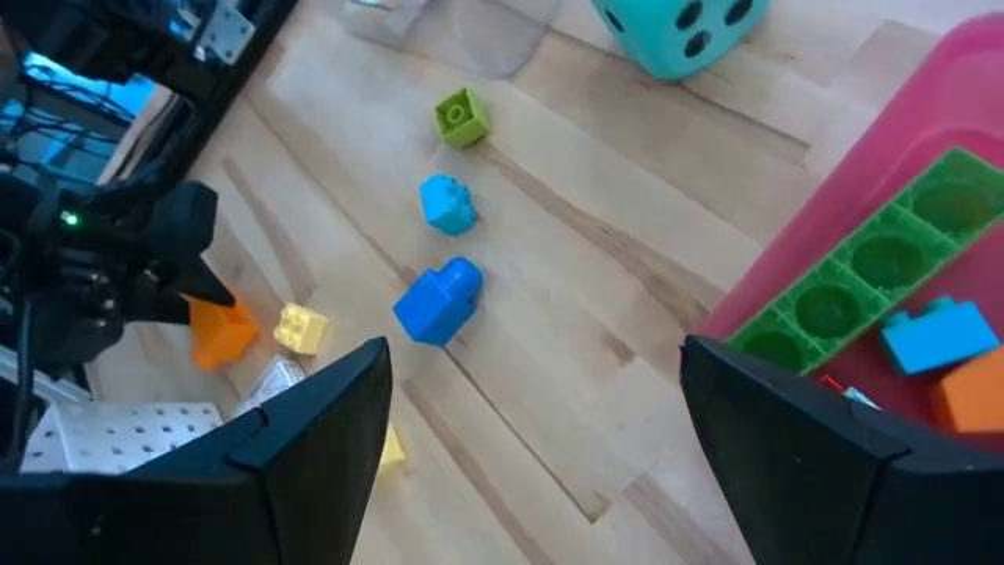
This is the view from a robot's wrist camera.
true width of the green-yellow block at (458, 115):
1.6 inches
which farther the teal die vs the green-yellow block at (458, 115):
the green-yellow block
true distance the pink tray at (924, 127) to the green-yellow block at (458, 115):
10.8 inches
